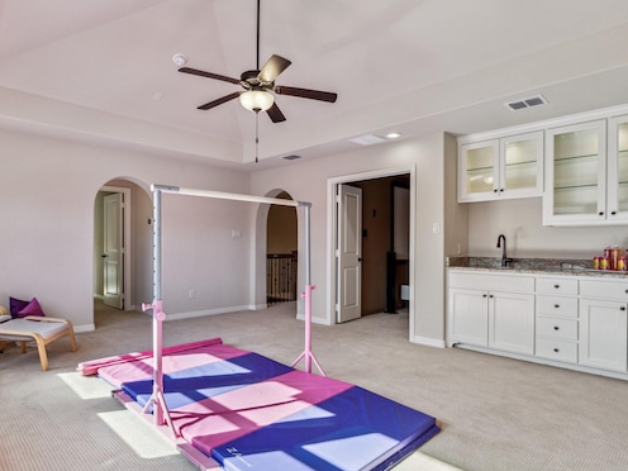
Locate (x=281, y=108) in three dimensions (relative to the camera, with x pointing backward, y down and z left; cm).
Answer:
(-520, -166, 44)

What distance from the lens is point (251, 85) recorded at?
3.00 meters

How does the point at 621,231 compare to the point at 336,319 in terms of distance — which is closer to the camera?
the point at 621,231

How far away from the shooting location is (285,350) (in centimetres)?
432

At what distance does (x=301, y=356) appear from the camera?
357 centimetres

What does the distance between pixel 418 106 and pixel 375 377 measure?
2747 millimetres

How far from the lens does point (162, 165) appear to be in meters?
5.84

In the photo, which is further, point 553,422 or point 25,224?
point 25,224

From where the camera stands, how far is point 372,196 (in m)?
6.86

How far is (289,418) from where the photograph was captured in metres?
2.46

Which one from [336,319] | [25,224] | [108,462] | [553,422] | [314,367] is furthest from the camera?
[336,319]

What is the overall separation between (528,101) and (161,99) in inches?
160

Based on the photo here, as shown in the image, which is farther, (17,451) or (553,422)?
(553,422)

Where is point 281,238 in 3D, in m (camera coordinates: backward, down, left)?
(-10.81, 0.10, 0.92)

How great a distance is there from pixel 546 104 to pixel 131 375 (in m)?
4.37

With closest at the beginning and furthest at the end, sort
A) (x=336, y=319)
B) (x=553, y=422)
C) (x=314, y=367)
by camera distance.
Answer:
1. (x=553, y=422)
2. (x=314, y=367)
3. (x=336, y=319)

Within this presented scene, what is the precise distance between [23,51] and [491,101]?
4525 millimetres

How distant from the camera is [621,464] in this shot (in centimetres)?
218

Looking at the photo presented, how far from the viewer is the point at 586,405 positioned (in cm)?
298

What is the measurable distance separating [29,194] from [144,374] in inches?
119

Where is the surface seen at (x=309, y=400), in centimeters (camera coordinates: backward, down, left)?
(-274, 117, 4)

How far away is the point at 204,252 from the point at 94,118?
259cm

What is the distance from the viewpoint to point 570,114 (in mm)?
4052
